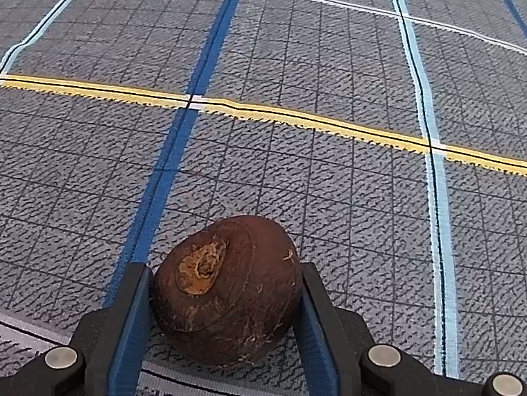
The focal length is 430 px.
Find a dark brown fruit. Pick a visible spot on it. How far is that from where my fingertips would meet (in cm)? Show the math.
Where the fingertips would meet: at (223, 284), depth ≈ 12.9 cm
Dark brown fruit: at (224, 299), depth ≈ 9.7 cm
Ahead = object depth - fingertip depth = 9.7 - 12.9 = -3.2 cm
Right of the fingertips ≈ 0.0 cm
Down from the fingertips ≈ -0.5 cm
Total distance = √(ahead² + right² + down²) = √((-3.2)² + 0.0² + (-0.5)²) = 3.2 cm
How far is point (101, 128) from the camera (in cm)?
16.9
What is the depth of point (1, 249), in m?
0.133
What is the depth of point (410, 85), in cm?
18.7
